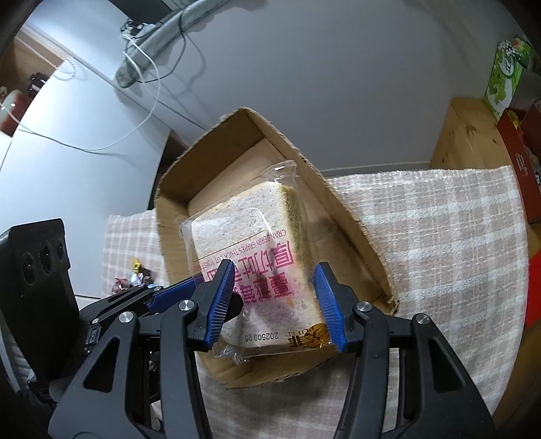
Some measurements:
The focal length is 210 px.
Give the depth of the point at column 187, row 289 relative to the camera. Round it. Looks like 5 inches.
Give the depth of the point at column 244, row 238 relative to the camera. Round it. Looks like 5 inches.
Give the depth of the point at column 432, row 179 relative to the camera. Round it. Looks like 7 inches.
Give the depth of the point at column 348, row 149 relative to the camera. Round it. Looks like 29 inches.
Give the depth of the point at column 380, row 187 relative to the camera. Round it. Looks like 8 inches.
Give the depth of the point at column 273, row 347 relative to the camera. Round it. Looks like 4 inches.
